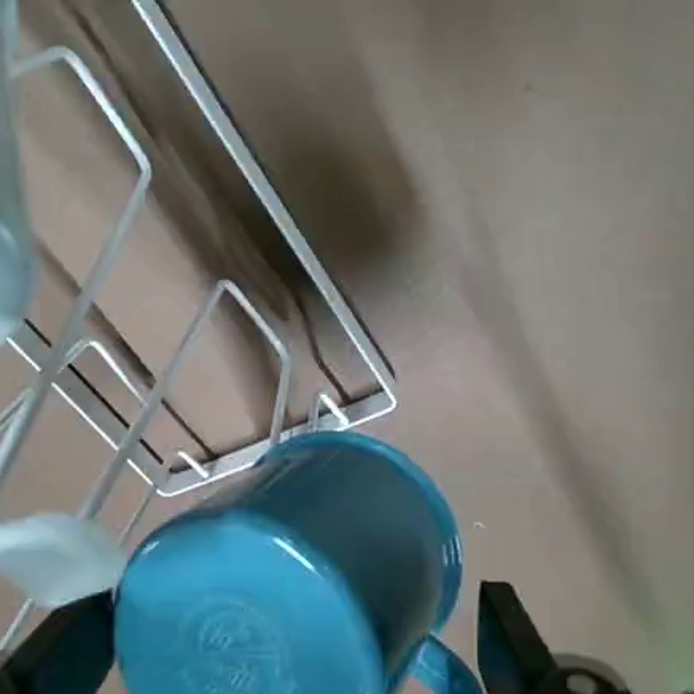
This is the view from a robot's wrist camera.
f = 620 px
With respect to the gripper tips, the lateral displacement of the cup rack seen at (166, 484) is 7.9 cm left.
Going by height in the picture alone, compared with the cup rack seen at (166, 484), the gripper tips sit lower.
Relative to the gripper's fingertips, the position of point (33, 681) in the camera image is lower.
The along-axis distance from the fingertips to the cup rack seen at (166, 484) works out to 15.2 cm.
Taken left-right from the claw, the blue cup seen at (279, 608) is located 0.2 cm left.
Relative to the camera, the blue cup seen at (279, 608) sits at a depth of 12.2 cm.
